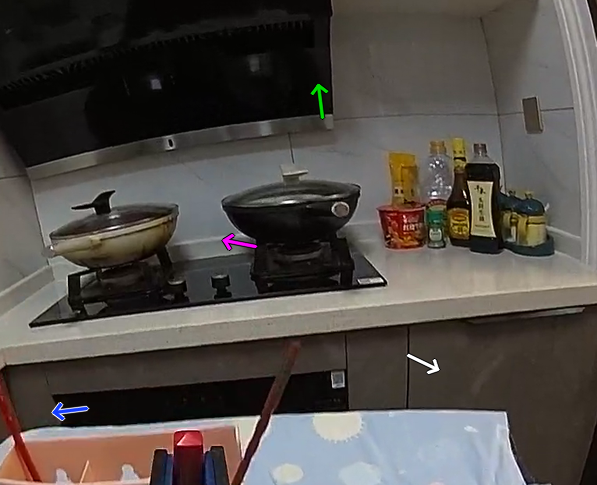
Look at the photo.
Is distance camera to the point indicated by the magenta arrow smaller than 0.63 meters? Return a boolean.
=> false
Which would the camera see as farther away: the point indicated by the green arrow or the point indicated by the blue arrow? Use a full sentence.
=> Measured from the camera, the farther of the point indicated by the green arrow and the point indicated by the blue arrow is the point indicated by the green arrow.
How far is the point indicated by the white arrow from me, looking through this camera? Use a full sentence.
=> The z-distance from the camera to the point indicated by the white arrow is 0.880 meters.
